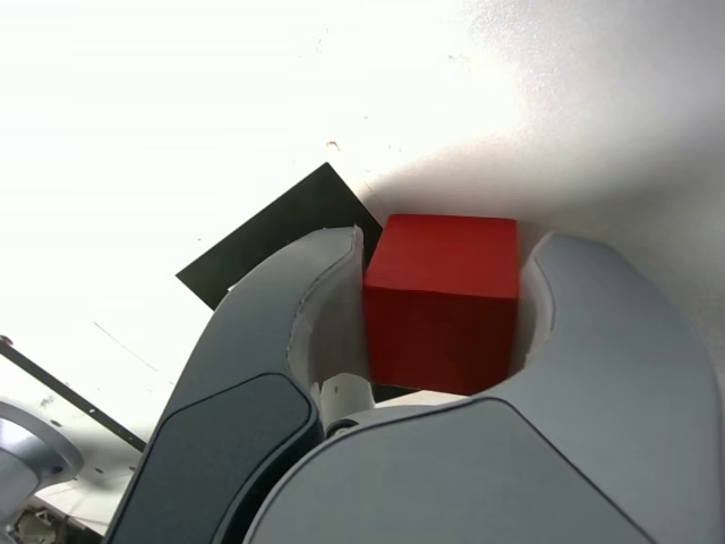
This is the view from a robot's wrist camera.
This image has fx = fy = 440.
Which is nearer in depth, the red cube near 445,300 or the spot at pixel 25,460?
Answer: The red cube near 445,300
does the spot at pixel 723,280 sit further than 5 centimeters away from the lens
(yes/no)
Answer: Yes
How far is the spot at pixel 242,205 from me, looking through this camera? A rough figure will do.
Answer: 6 inches
